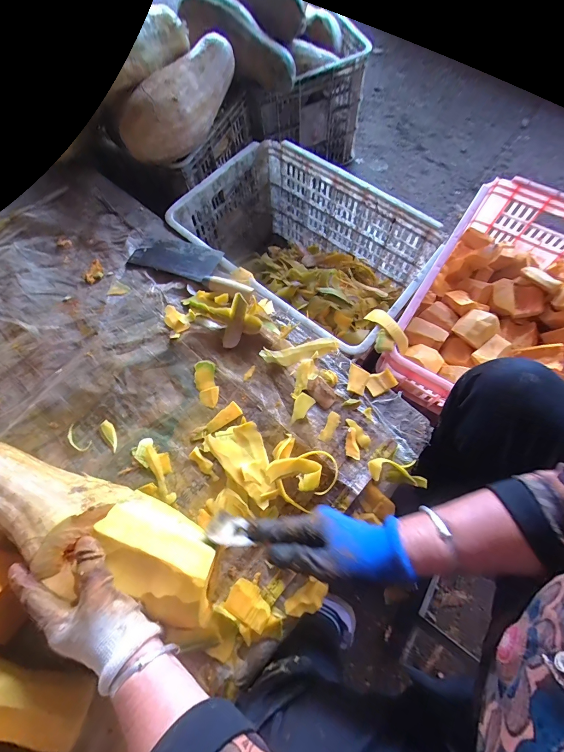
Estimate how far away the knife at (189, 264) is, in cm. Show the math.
Edge pixels: (133, 251), (253, 289)
Actual span across the view ~ 24.4 cm
Span in the image = sqrt((253 - 133)**2 + (289 - 251)**2) = 126 px
Focal length ~ 320 px
Depth = focal length * actual span / span in the image = 320 * 24.4 / 126 = 62.0 cm
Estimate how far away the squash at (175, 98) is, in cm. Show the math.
Edge pixels: (122, 143), (234, 62)
Actual span across the view ~ 30.5 cm
Span in the image = sqrt((234 - 122)**2 + (143 - 62)**2) = 138 px
Depth = focal length * actual span / span in the image = 320 * 30.5 / 138 = 70.7 cm
